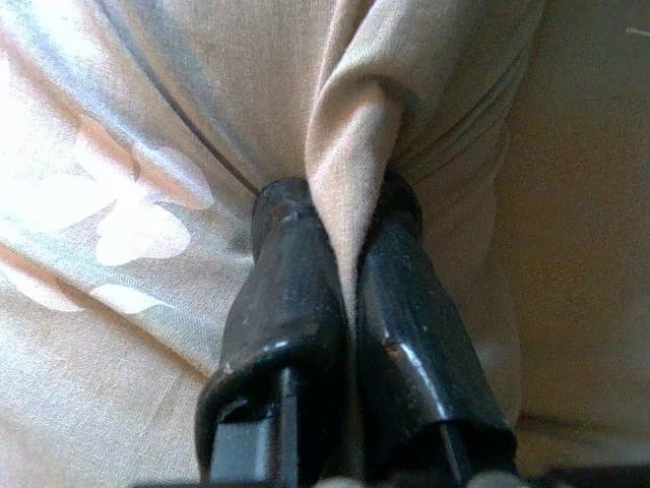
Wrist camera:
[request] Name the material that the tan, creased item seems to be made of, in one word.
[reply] Fabric
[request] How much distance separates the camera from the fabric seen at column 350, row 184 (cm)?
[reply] The camera is 6.3 cm from the fabric seen at column 350, row 184.
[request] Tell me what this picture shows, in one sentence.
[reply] Two black gripper fingers are pinching a fold of tan cloth that has a pale floral or leaf-like pattern on its left side.
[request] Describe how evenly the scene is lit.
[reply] The lighting is uneven, with the left side very bright and the right side darker.
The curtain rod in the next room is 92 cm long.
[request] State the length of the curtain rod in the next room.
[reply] 92 cm
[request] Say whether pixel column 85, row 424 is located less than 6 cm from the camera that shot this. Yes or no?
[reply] no
